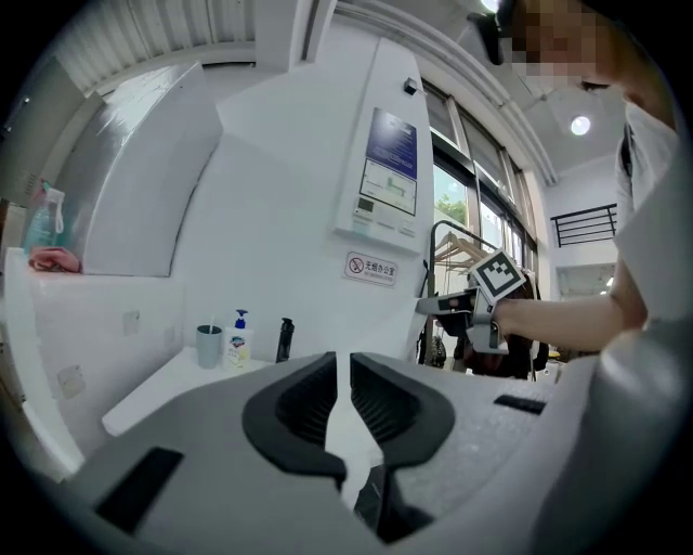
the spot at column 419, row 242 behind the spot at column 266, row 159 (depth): 6 inches
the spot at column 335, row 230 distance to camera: 25 inches
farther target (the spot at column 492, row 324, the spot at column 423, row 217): The spot at column 423, row 217
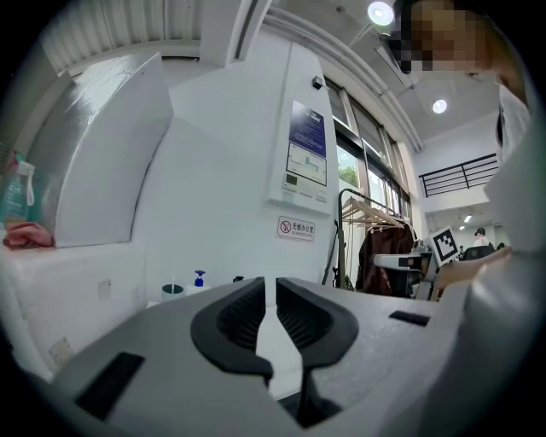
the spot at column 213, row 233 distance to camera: 22 inches
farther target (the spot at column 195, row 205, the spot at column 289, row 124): The spot at column 289, row 124
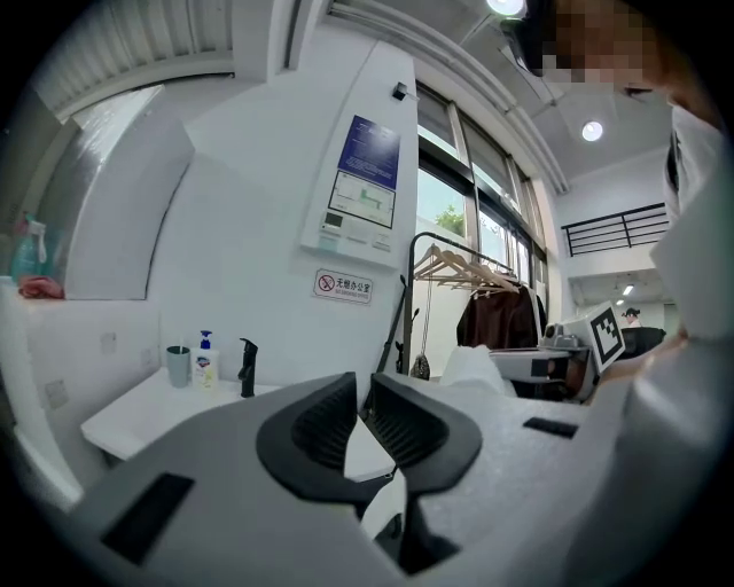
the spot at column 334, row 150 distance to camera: 27 inches
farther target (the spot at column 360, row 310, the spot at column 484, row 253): The spot at column 484, row 253
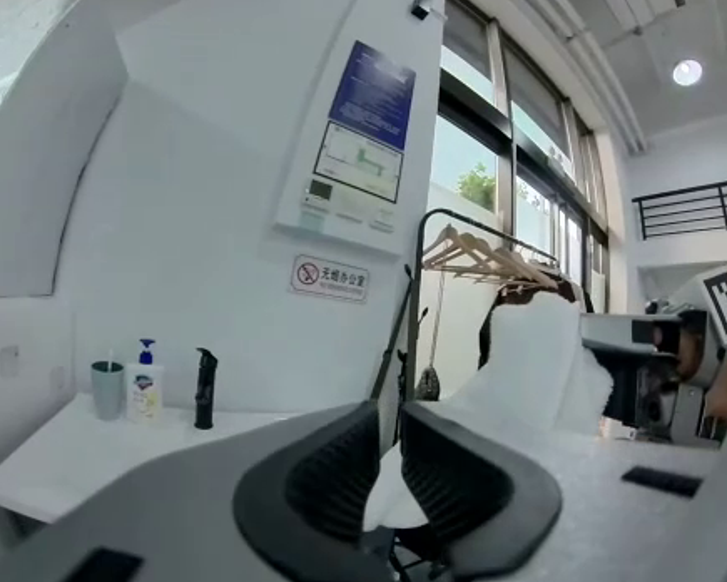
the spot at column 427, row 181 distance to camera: 36 inches
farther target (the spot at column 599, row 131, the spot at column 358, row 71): The spot at column 599, row 131
